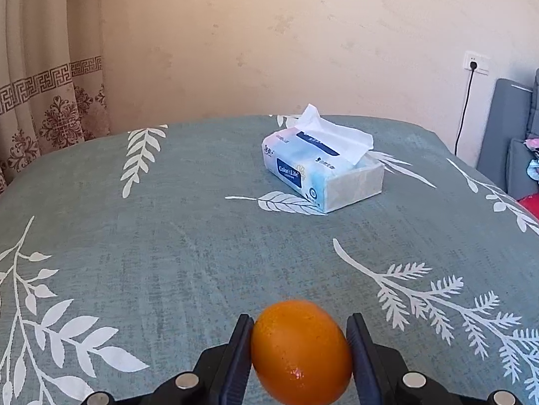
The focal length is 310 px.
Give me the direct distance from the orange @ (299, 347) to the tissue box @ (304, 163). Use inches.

approximately 9.9 in

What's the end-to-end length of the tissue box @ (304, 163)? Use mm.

approximately 145 mm

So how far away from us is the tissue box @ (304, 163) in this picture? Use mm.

approximately 321 mm

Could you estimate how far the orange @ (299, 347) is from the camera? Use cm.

approximately 10.2 cm

